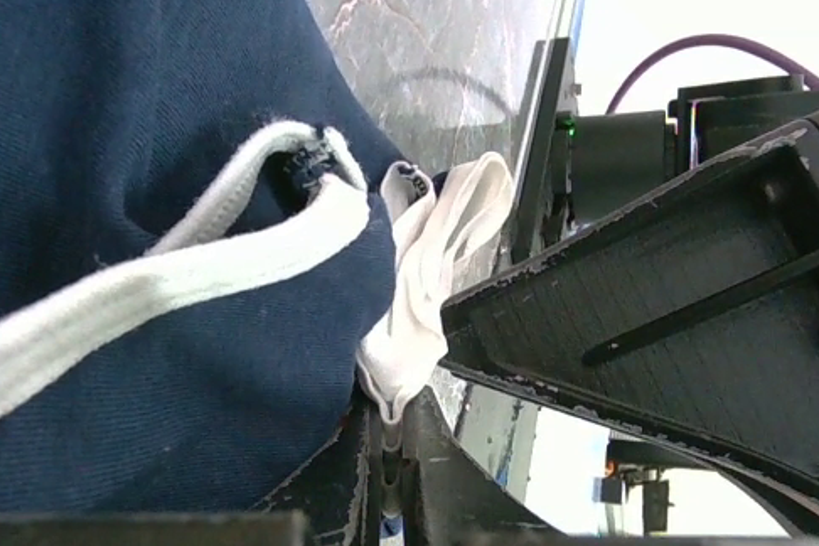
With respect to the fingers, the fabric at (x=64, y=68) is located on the left.
